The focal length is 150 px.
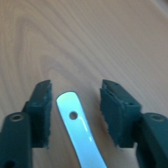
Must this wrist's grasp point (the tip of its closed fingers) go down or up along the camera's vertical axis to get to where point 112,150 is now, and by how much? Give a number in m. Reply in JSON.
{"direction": "down", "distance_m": 0.042}

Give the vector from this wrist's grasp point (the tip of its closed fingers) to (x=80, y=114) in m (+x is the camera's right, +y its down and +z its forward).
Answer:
(0.003, 0.017, 0.007)

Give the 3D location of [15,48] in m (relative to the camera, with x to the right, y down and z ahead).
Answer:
(-0.065, -0.033, 0.135)

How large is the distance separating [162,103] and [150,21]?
0.244 ft

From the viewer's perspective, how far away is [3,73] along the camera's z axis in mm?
128

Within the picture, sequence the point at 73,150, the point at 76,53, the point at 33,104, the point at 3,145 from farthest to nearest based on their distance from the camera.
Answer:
1. the point at 76,53
2. the point at 73,150
3. the point at 33,104
4. the point at 3,145

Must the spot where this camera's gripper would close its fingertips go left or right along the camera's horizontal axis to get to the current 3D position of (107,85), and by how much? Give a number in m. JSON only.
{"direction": "right", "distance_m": 0.020}

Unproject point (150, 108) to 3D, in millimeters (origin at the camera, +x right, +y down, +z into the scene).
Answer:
(50, 19, 124)

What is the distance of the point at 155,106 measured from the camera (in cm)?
12.5

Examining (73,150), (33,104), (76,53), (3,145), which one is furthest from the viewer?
(76,53)

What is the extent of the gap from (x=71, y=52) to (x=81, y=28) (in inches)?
1.03

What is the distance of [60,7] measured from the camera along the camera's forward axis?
14.9 cm

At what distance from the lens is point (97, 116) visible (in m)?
0.121

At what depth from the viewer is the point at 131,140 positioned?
76 millimetres

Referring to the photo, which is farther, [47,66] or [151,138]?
[47,66]

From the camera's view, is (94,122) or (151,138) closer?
(151,138)

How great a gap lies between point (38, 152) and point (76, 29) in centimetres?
11.1

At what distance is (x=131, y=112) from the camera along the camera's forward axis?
0.237 ft

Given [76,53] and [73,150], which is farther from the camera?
[76,53]

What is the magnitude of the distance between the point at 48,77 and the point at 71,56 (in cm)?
2.8

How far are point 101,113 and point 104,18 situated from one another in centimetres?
8.8

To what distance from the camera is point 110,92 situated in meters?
0.086

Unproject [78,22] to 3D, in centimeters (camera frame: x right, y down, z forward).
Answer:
(-0.5, -5.8, 14.4)

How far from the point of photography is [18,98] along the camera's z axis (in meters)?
0.123

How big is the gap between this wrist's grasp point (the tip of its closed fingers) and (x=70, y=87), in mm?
15

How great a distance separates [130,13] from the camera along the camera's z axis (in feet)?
0.486

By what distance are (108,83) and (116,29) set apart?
0.071m
